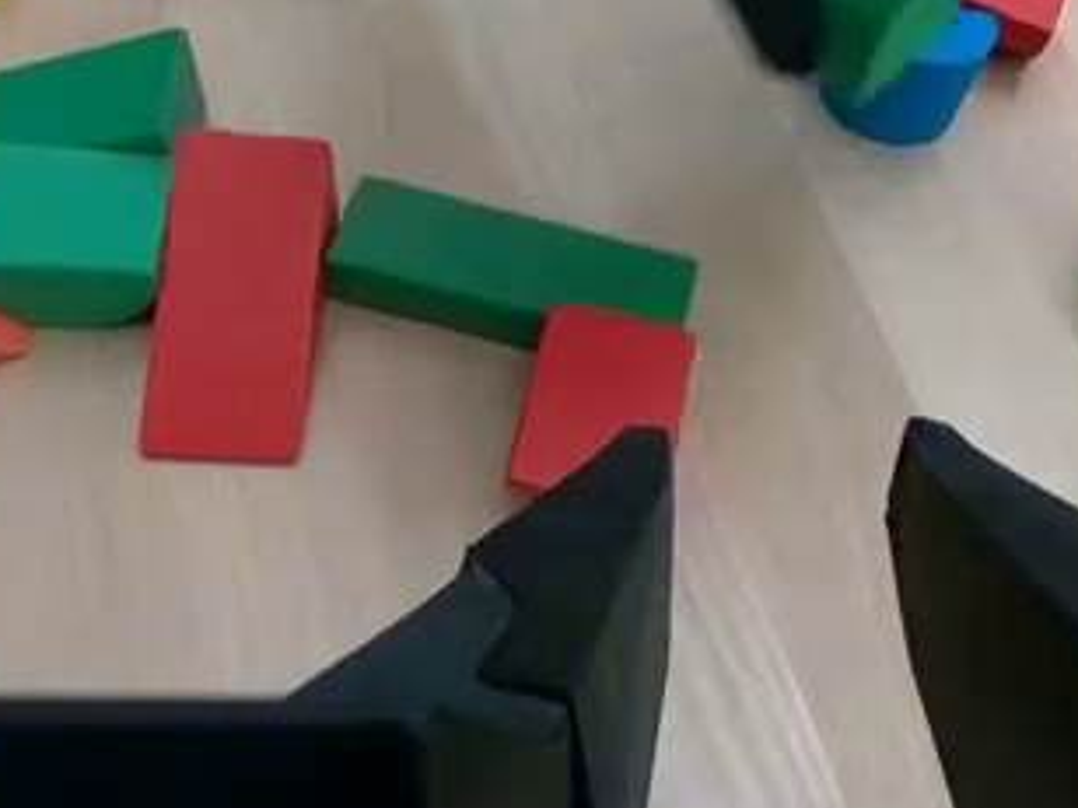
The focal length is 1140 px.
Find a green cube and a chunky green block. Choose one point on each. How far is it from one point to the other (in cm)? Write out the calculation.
Green cube: at (54, 239), depth: about 21.3 cm
Chunky green block: at (456, 264), depth: about 23.4 cm
Offset across the image: about 7.2 cm
Depth offset = 23.4 - 21.3 = 2.1 cm
Straight-line distance = sqrt(offset across the image^2 + depth offset^2) = sqrt(7.2^2 + 2.1^2) = 7.5 cm
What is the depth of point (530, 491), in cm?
21.3
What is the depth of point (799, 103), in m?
0.295
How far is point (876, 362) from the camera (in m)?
0.253
